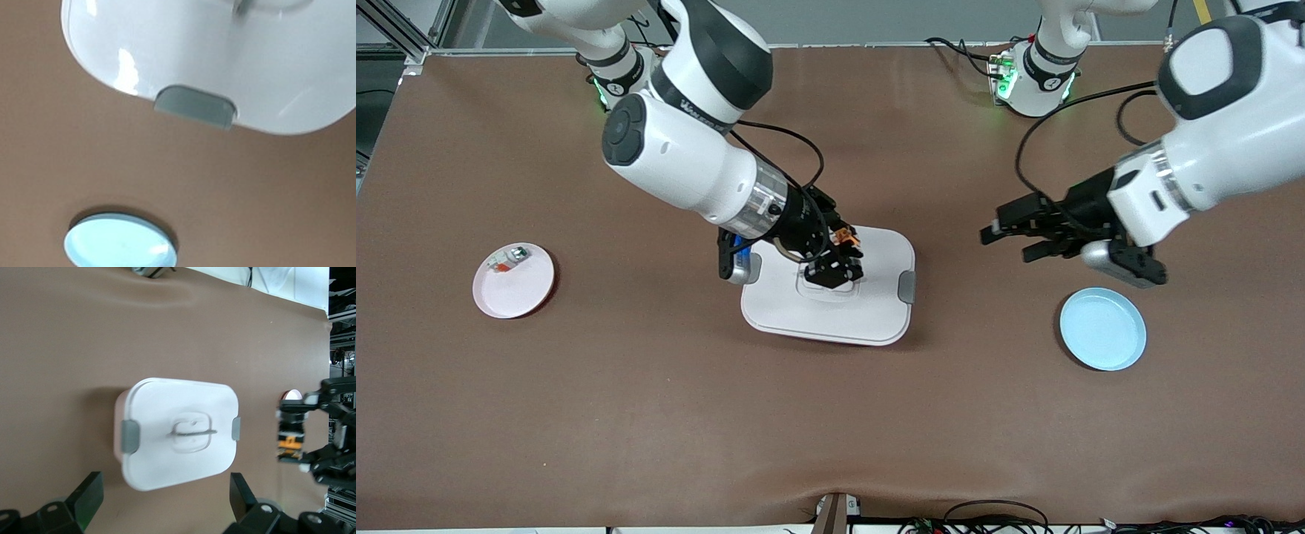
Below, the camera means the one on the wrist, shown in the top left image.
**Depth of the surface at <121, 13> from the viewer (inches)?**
Around 13.5 inches

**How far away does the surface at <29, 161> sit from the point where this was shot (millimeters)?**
Around 682 millimeters

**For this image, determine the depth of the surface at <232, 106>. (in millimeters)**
Around 390 millimeters

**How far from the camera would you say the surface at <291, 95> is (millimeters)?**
Around 378 millimeters

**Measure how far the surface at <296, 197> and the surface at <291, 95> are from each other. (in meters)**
Around 0.334 meters

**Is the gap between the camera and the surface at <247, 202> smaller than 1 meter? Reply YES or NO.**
YES

